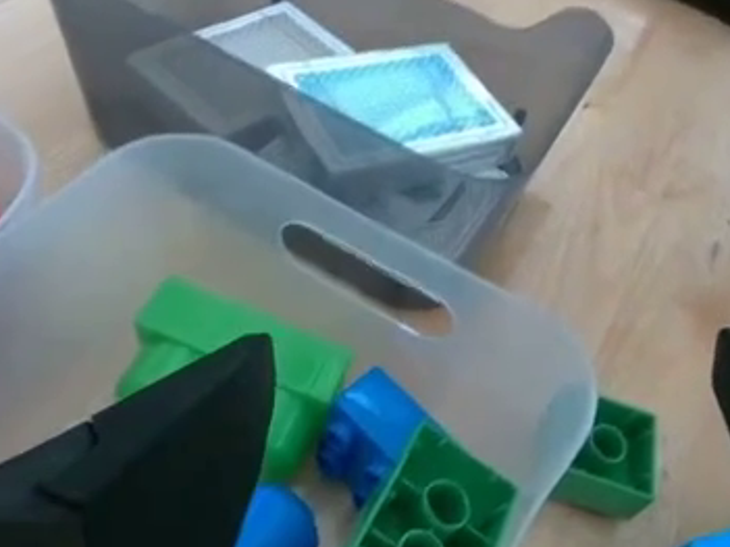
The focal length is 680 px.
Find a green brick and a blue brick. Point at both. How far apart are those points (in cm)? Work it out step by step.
Green brick: pixel (610, 481), depth ≈ 22.0 cm
Blue brick: pixel (377, 414), depth ≈ 19.5 cm
Offset across the image ≈ 8.0 cm
Depth offset = 22.0 - 19.5 = 2.5 cm
Total distance = sqrt(offset across the image^2 + depth offset^2) = sqrt(8.0^2 + 2.5^2) = 8.4 cm
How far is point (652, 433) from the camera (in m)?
0.23
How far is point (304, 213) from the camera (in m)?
0.19
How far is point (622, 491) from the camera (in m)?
0.21
